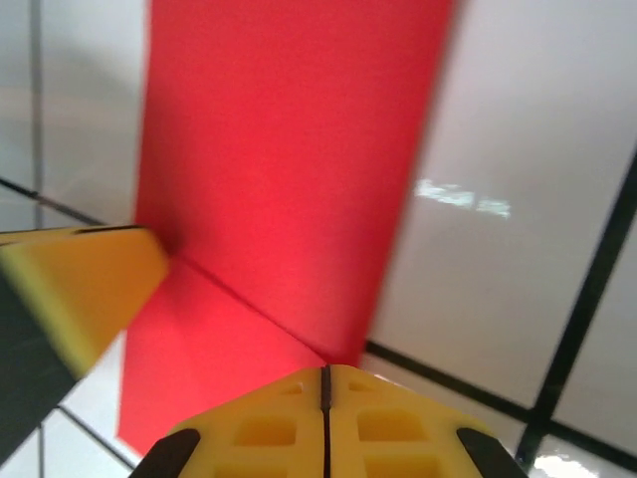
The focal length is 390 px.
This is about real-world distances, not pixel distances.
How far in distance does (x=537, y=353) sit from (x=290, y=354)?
64 mm

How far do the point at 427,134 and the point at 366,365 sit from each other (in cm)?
5.9

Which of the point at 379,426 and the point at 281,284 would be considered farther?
the point at 281,284

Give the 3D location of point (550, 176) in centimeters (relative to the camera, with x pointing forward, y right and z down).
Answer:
(7.6, 4.5, -1.3)

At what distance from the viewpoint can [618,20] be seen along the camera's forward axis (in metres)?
0.068

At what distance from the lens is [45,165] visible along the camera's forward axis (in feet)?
0.537

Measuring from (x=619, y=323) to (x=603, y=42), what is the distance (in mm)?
52

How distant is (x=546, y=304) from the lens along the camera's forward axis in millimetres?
80

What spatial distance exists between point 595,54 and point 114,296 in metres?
0.119

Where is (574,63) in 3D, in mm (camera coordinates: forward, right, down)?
(71, 47, -33)

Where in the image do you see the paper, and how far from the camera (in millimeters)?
[280,169], 106 millimeters

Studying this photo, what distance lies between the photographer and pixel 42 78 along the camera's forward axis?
155 millimetres

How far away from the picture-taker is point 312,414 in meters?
0.068

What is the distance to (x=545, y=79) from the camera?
0.243 ft

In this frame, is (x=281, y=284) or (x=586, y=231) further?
(x=281, y=284)

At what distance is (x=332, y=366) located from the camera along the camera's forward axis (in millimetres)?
88

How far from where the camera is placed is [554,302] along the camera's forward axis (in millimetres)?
79

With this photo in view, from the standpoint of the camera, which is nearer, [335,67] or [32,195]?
[335,67]
